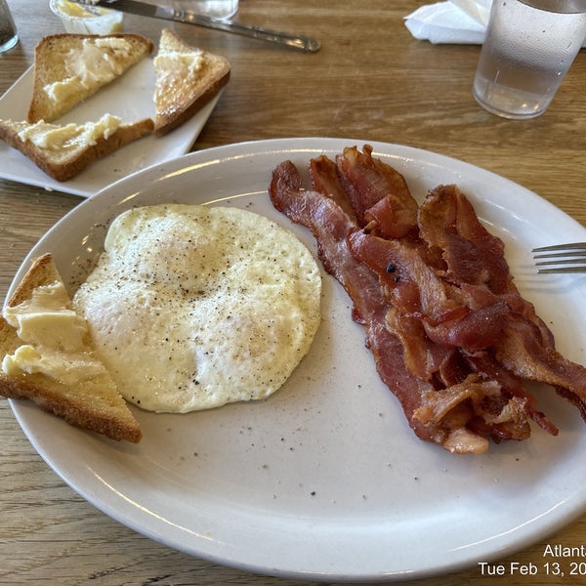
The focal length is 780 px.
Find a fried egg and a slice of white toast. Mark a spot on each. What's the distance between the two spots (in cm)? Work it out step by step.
Fried egg: pixel (200, 306), depth ≈ 44.8 cm
Slice of white toast: pixel (79, 68), depth ≈ 57.9 cm
Gap across the image ≈ 20.4 cm
Depth gap = 57.9 − 44.8 = 13.1 cm
Distance = √(gap across the image² + depth gap²) = √(20.4² + 13.1²) = 24.2 cm
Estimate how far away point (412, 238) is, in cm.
47.1
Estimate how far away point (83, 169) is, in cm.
52.3
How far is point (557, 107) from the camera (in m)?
0.581
